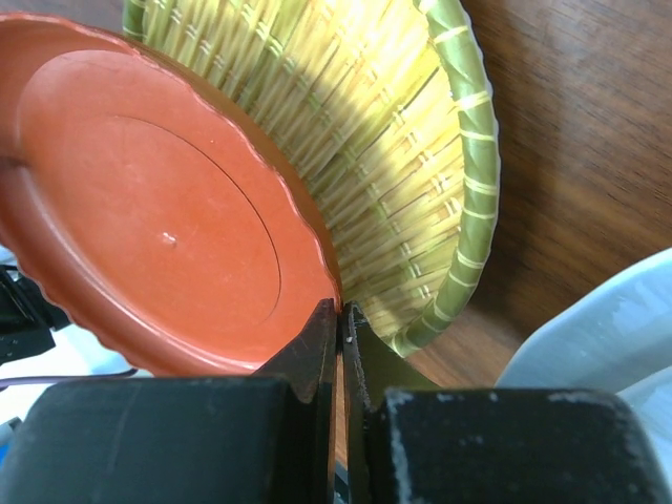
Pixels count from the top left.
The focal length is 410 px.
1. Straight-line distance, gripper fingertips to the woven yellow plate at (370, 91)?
Roughly 2.9 inches.
